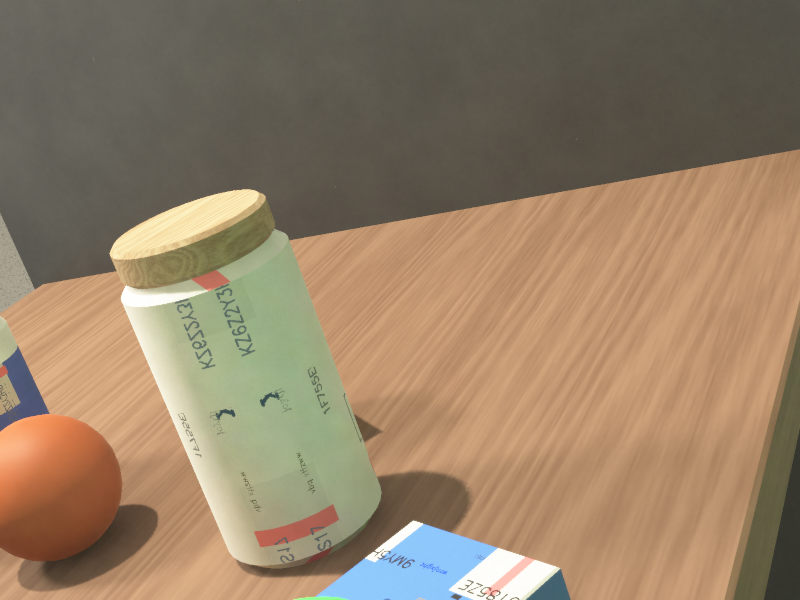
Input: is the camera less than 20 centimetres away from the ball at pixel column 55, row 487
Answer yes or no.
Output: no
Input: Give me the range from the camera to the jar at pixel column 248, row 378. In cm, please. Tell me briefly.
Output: About 44.5 centimetres.
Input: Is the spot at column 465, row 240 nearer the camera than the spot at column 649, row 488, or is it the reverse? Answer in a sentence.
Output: The spot at column 649, row 488 is closer.
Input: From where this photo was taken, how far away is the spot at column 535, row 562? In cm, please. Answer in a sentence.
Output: The spot at column 535, row 562 sits about 37.7 centimetres away.
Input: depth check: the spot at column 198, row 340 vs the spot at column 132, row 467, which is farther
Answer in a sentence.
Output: The spot at column 132, row 467 is further away.
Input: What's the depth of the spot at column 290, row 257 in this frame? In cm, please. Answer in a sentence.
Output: I'd say 45.8 centimetres.
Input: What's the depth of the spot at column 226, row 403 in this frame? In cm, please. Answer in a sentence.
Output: The spot at column 226, row 403 sits about 44.7 centimetres away.
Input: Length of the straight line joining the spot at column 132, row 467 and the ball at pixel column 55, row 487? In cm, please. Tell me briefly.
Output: Around 10.7 centimetres.
